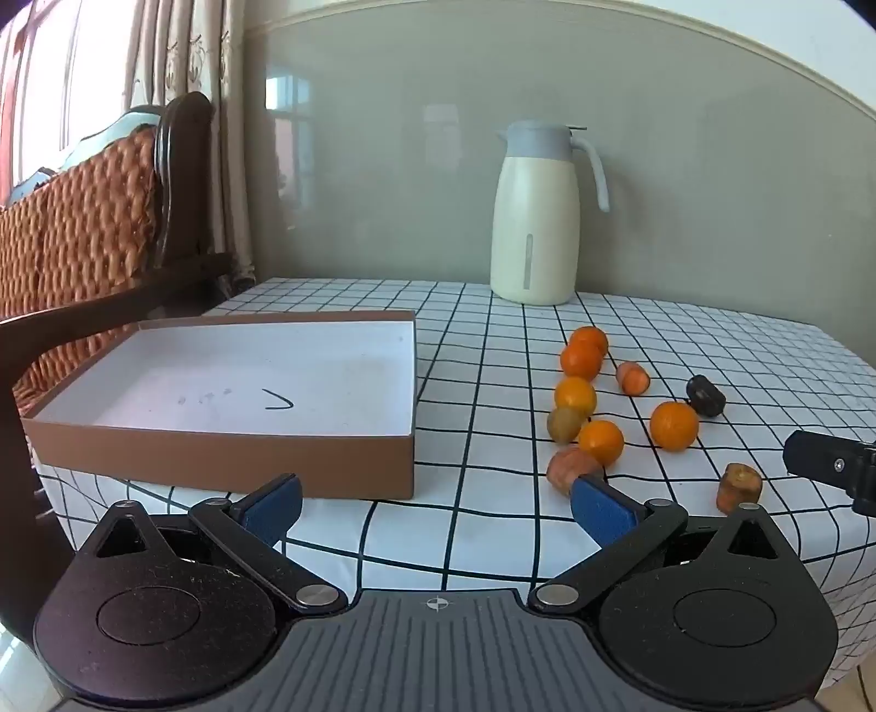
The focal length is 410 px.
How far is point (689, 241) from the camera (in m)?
0.615
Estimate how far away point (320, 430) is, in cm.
29.6
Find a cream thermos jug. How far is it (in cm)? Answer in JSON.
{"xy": [536, 213], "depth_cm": 52.8}
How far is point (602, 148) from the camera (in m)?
0.581
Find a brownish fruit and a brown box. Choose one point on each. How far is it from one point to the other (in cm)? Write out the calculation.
Brownish fruit: at (564, 421), depth ≈ 27.9 cm
Brown box: at (186, 401), depth ≈ 32.5 cm
Gap across the image ≈ 31.9 cm
Depth gap = 32.5 - 27.9 = 4.6 cm
Straight-line distance = √(gap across the image² + depth gap²) = √(31.9² + 4.6²) = 32.2 cm
